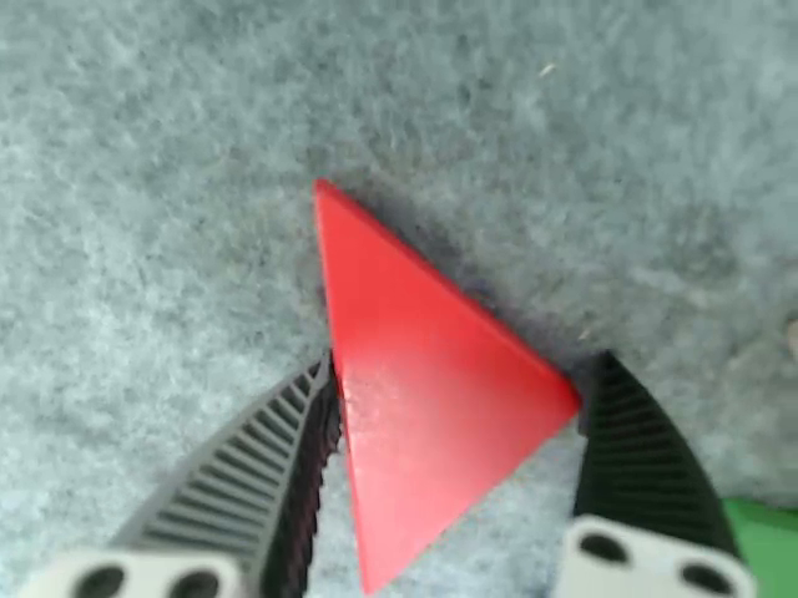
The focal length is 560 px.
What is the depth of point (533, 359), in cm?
10.8
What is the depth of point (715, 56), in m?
0.09
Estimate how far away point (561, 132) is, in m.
0.10
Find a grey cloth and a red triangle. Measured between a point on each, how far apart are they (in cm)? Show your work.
Grey cloth: at (586, 156), depth ≈ 9.9 cm
Red triangle: at (450, 401), depth ≈ 11.0 cm
Gap in the image plane ≈ 5.1 cm
Depth gap = 11.0 - 9.9 = 1.1 cm
Distance = √(gap in the image plane² + depth gap²) = √(5.1² + 1.1²) = 5.2 cm
